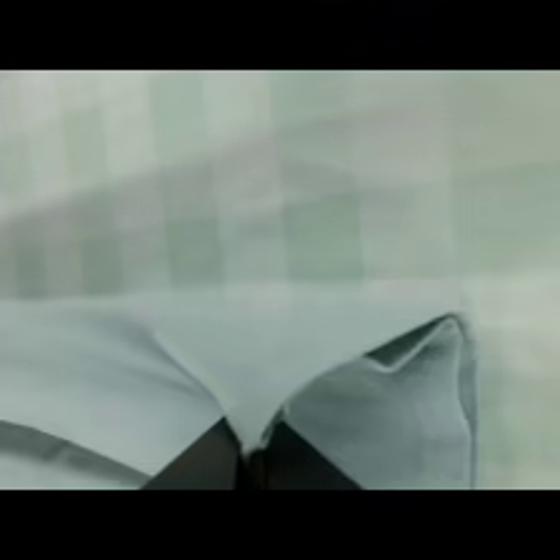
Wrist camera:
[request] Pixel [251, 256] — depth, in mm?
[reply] 291 mm
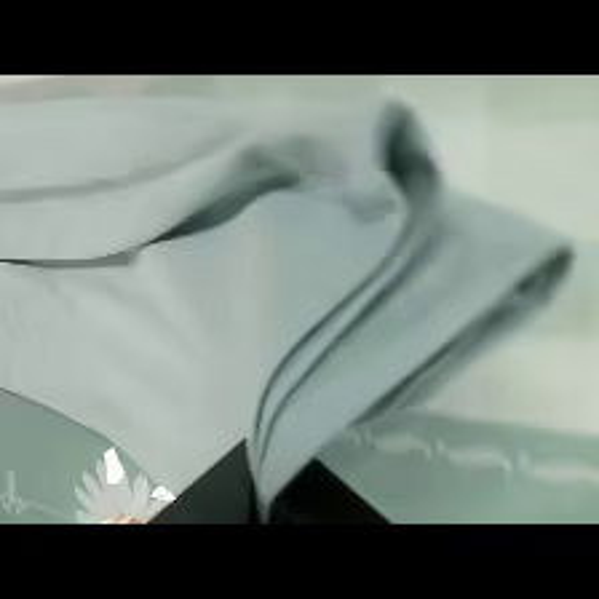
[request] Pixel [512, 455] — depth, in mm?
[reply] 256 mm
